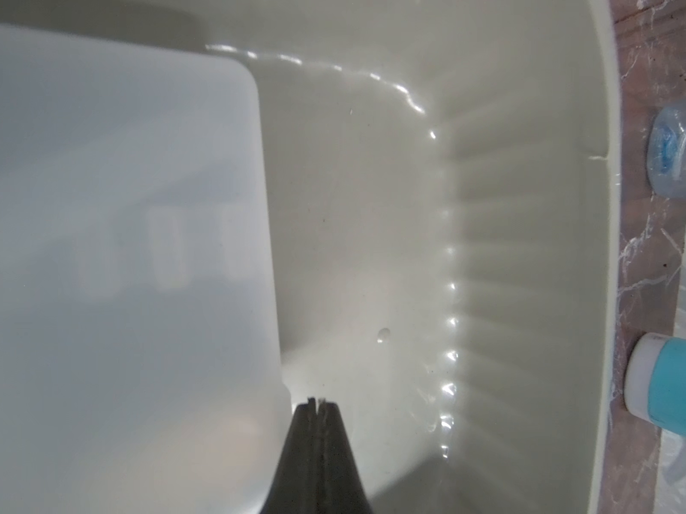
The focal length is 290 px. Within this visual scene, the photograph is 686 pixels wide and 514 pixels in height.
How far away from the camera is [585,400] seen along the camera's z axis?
124 mm

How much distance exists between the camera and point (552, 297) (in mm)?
125

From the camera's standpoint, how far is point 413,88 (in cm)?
13.0

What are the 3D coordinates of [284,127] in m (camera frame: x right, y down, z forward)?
(-0.022, -0.044, 0.102)

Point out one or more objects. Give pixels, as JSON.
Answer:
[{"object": "frosted pencil case", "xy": [85, 223]}]

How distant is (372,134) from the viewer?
0.402 feet

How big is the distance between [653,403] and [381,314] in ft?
1.088

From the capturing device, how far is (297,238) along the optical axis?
11.0 cm

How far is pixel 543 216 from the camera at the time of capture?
0.393 ft

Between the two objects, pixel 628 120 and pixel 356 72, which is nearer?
pixel 356 72

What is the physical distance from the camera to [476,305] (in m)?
0.154

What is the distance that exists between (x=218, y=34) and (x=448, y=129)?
0.101 m

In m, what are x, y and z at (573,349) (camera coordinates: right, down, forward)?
(0.090, 0.034, 0.123)

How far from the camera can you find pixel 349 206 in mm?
121

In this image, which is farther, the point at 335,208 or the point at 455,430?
the point at 455,430

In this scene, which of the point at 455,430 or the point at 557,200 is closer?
the point at 557,200

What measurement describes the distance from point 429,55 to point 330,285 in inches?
3.66

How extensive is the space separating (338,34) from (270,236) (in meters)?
0.072
